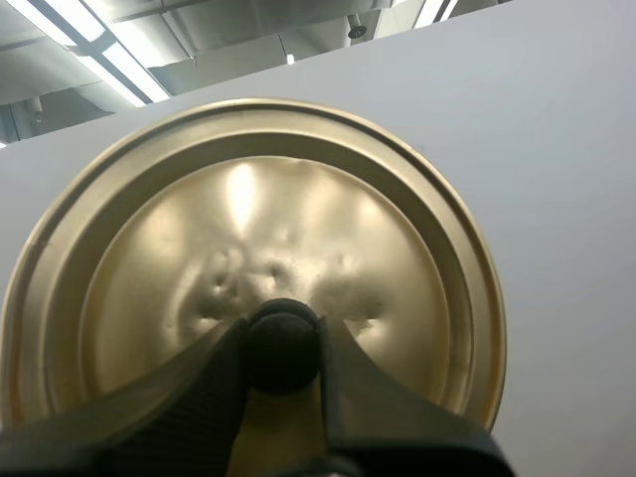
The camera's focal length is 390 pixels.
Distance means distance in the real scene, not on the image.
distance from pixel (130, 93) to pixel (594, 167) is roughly 133 in
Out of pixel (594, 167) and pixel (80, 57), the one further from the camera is pixel (80, 57).
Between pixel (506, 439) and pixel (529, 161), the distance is 12 in.
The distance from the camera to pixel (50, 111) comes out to 120 in.
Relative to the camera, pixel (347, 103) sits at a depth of 16 in.
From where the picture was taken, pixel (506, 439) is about 16 in away.
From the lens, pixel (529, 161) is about 16 in away.
